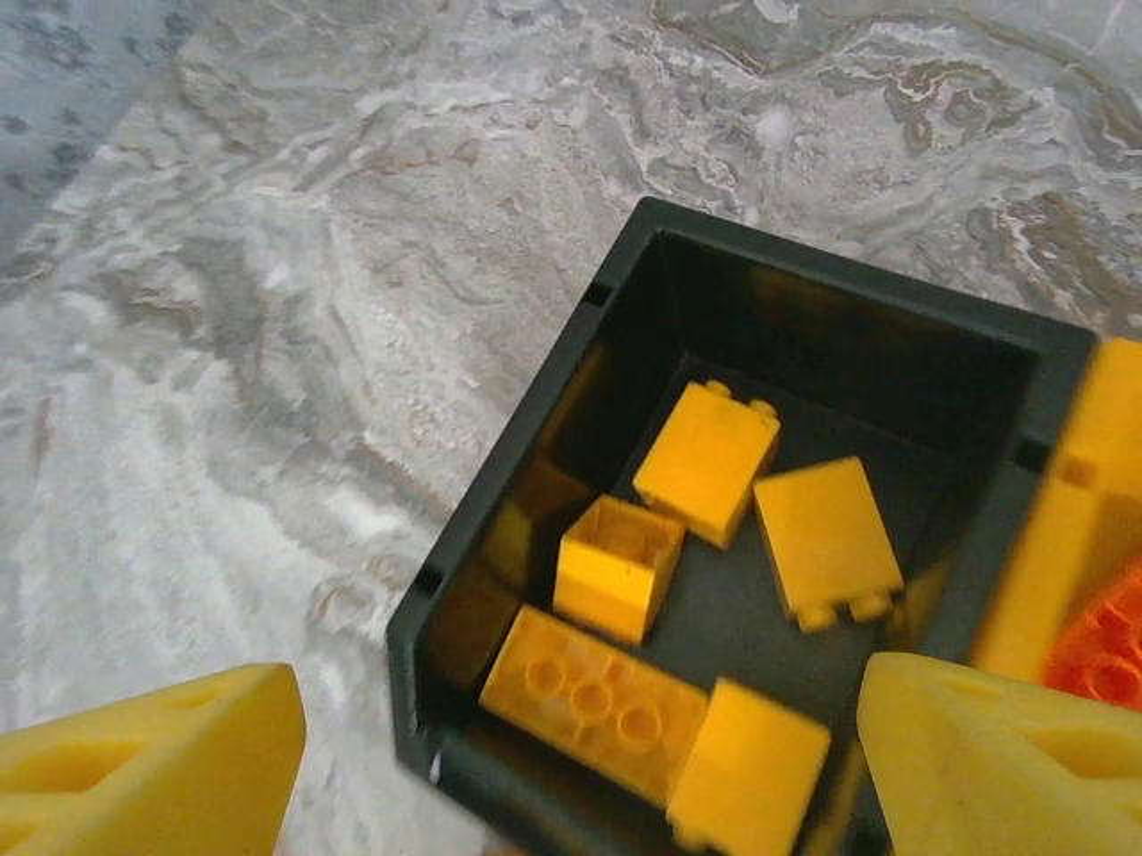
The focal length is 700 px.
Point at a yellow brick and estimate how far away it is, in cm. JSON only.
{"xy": [739, 801], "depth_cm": 18.1}
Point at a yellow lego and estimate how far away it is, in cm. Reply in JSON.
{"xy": [716, 444], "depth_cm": 21.6}
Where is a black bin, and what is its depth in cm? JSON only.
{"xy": [930, 382], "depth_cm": 19.4}
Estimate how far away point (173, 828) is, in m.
0.066
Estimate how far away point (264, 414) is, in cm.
30.8
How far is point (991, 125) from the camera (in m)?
0.269
